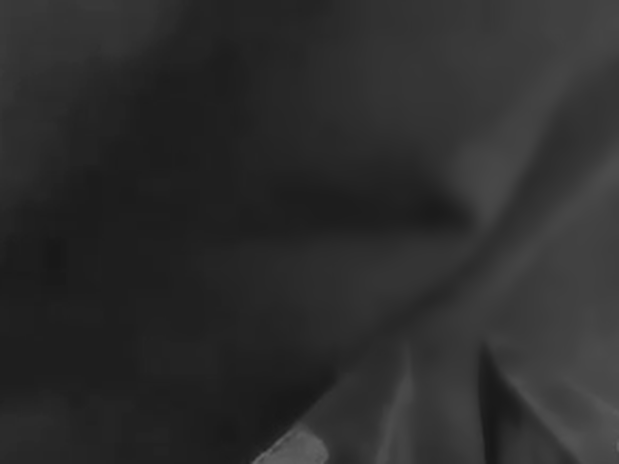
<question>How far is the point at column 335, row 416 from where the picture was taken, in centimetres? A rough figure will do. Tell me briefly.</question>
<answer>The depth is 8 cm.</answer>
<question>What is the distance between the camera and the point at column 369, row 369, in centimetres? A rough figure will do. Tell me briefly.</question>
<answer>The camera is 9 cm from the point at column 369, row 369.</answer>
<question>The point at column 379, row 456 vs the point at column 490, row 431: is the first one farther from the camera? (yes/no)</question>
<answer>No.</answer>
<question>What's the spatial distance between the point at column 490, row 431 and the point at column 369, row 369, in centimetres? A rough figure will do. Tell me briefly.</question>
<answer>About 2 cm apart.</answer>
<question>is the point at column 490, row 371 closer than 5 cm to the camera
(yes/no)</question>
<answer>No.</answer>
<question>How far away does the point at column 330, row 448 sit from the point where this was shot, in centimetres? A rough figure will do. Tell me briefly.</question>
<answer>7 cm.</answer>
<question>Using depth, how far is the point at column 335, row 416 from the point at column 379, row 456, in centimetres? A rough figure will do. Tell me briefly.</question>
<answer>Around 1 cm, point to point.</answer>
